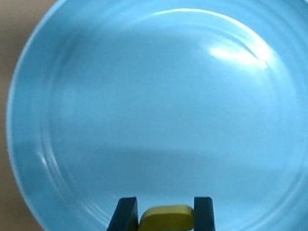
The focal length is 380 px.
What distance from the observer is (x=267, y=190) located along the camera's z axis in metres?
0.230

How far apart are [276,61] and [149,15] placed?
0.257ft

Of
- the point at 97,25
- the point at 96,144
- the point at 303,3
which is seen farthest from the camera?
the point at 96,144

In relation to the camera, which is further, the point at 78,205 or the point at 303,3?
the point at 78,205

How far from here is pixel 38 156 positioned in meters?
0.227

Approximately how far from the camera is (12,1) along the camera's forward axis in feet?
0.730

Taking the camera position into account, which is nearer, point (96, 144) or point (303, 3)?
point (303, 3)

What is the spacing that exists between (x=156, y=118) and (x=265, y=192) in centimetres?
8.0

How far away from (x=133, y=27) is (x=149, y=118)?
5.4 cm

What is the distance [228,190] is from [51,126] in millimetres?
112

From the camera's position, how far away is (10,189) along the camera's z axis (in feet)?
0.816

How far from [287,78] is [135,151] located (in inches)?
3.96

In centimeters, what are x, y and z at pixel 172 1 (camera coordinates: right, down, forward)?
(1.1, -6.5, 20.9)

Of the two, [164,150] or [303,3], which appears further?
[164,150]

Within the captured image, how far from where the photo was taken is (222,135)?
227 millimetres

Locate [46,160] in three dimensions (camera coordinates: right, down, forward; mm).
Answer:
(-62, 25, 230)

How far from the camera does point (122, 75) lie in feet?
0.733

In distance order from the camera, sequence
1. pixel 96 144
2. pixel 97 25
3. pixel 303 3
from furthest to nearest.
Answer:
pixel 96 144, pixel 97 25, pixel 303 3

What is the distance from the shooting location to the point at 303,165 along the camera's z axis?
0.732 ft

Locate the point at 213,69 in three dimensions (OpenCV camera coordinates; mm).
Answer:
(35, -27, 219)

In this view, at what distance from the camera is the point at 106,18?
0.695 feet

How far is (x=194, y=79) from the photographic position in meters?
0.222
